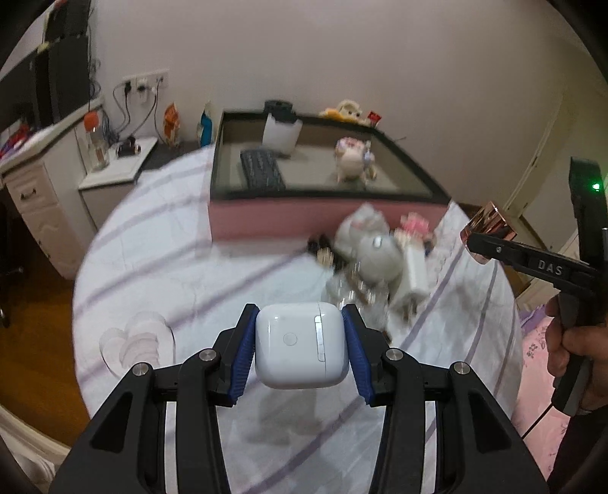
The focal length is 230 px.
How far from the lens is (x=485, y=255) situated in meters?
0.159

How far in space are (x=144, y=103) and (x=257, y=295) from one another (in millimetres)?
1160

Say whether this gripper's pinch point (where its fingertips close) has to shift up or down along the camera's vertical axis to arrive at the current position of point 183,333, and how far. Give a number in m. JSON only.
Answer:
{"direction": "down", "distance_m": 0.026}

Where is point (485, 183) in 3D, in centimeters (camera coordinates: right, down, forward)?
(188.3, -66.4, 172.5)

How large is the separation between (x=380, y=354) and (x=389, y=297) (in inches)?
5.49

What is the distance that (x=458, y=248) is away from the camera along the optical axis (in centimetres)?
27.6

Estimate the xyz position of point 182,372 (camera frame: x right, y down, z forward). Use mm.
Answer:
(-39, 41, 64)

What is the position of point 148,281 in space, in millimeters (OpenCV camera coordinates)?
(-127, 26, 168)

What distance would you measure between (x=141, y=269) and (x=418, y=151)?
166.0cm

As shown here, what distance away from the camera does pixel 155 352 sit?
132 mm

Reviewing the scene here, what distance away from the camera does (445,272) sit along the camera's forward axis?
24.0cm

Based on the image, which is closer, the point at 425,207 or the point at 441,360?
the point at 441,360

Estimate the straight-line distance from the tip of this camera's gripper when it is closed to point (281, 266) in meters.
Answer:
0.080

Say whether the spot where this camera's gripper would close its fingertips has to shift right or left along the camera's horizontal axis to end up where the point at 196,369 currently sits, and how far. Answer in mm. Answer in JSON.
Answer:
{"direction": "left", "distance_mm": 34}

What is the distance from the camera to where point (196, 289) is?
0.573ft

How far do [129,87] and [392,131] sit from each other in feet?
4.793

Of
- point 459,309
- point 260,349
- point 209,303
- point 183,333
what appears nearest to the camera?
point 260,349

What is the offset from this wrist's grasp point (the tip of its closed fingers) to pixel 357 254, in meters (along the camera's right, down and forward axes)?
(0.051, -0.031, 0.067)

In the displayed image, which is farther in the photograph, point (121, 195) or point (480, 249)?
point (121, 195)

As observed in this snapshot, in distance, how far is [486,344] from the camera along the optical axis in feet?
0.576

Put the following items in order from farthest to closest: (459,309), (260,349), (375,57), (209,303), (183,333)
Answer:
(375,57), (459,309), (209,303), (183,333), (260,349)

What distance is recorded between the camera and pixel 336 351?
0.095 m

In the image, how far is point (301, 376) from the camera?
0.090 m

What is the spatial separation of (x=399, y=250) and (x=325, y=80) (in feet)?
3.633

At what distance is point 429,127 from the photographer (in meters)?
1.204

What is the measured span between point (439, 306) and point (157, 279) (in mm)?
268

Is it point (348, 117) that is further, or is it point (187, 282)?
point (348, 117)
